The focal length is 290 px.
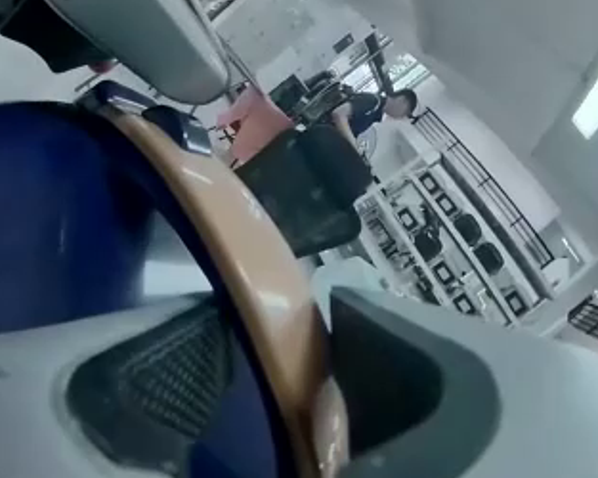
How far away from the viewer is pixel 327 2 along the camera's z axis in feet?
11.707

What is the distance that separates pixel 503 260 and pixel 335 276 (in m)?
1.622

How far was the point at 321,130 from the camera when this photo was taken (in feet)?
3.335

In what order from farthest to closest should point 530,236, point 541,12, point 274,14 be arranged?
point 530,236 > point 274,14 > point 541,12

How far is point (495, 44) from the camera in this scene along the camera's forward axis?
196.4cm

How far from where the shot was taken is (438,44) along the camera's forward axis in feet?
9.338

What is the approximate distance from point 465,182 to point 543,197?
608.5 centimetres

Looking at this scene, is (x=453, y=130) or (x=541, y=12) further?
(x=453, y=130)

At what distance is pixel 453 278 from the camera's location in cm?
268.5

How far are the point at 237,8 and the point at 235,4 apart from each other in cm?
6.6

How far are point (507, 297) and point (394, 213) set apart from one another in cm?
136.5

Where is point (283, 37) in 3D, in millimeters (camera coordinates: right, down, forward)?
(-237, -3229, 3899)

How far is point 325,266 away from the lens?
2.350 metres

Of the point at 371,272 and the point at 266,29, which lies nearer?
the point at 371,272

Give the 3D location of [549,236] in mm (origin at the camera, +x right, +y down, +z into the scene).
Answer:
(6636, 342, 6562)

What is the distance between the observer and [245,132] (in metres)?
2.308

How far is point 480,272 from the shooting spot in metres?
2.533

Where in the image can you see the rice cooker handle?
[234, 220]
